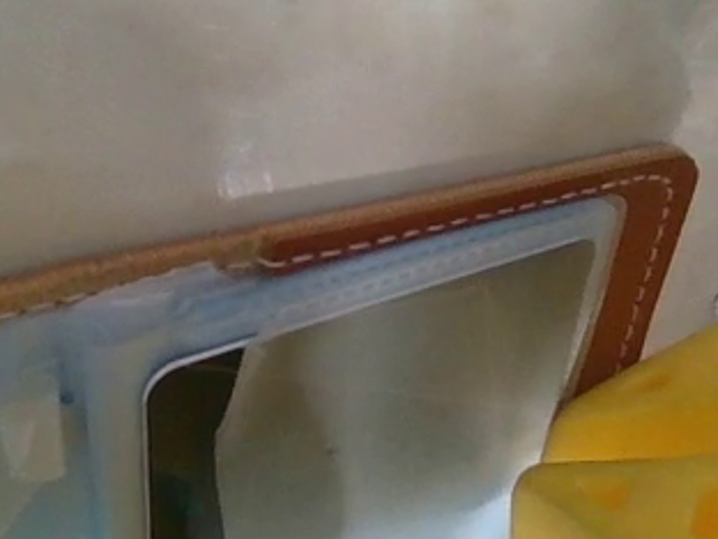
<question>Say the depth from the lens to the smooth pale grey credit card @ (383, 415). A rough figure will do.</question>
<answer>~10 centimetres</answer>
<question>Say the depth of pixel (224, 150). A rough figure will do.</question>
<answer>~8 centimetres</answer>
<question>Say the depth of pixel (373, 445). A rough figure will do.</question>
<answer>~10 centimetres</answer>
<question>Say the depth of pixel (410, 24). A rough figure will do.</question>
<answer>~8 centimetres</answer>
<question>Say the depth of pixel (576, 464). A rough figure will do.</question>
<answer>~11 centimetres</answer>
